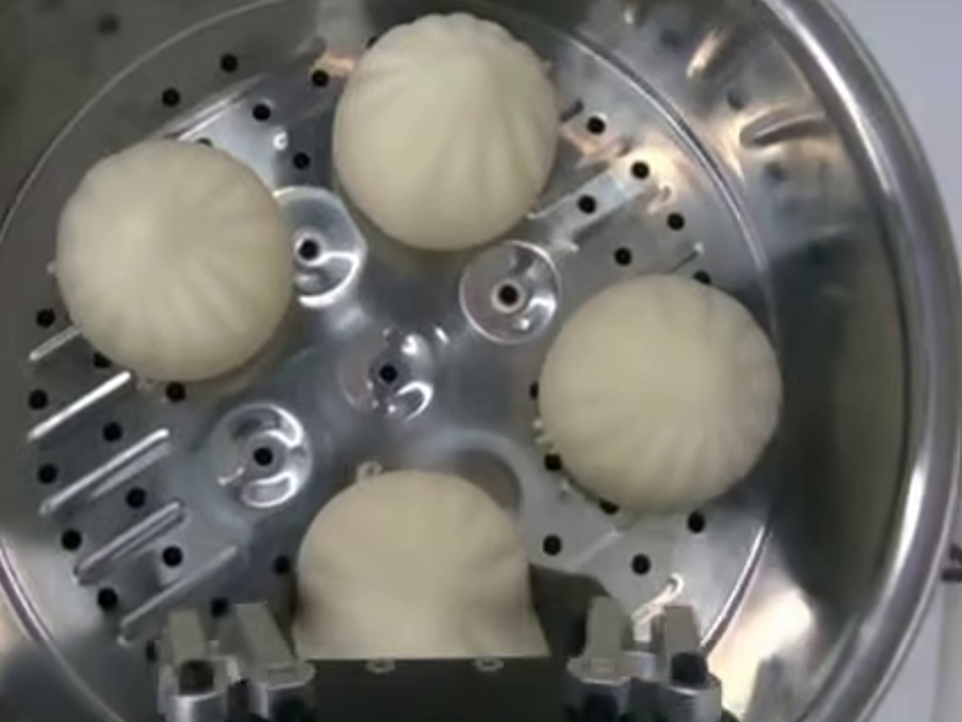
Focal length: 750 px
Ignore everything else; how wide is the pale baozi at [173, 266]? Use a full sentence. A gripper closing on the pale baozi at [173, 266] needs an opening of about 2.7 in.
